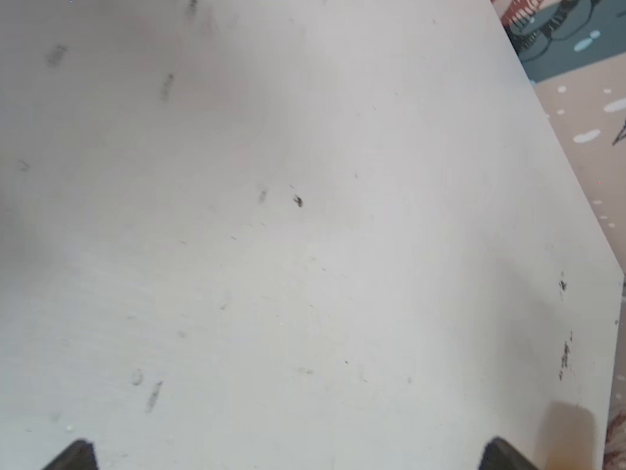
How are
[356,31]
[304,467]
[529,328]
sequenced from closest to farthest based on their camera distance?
[304,467] → [356,31] → [529,328]

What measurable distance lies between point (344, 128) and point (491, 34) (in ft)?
0.748

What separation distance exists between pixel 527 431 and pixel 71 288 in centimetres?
48.8

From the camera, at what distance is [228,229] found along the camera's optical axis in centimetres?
18.2

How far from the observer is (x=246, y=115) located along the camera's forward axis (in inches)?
7.36

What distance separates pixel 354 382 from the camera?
248 mm

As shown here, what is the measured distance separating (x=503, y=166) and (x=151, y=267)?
0.350m

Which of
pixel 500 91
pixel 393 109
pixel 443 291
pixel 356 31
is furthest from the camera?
pixel 500 91

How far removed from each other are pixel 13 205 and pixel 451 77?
0.306 metres

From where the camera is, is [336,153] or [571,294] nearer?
[336,153]

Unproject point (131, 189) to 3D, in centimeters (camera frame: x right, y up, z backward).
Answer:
(-7.1, 1.7, -15.1)

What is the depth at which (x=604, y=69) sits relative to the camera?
42.6 centimetres

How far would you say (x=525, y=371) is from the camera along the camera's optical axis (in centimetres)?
45.0

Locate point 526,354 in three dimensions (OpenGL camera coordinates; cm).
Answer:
(22.8, -12.0, -44.9)

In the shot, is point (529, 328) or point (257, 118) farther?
point (529, 328)

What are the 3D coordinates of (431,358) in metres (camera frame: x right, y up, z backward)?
(0.088, -0.087, -0.311)

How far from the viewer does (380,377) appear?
266 millimetres

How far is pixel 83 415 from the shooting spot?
14.1cm

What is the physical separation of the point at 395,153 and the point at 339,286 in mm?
96

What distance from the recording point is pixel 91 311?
0.142 m

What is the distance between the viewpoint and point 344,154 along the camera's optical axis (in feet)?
0.776

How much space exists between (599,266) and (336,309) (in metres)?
0.605

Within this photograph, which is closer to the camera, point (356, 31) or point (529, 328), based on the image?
point (356, 31)
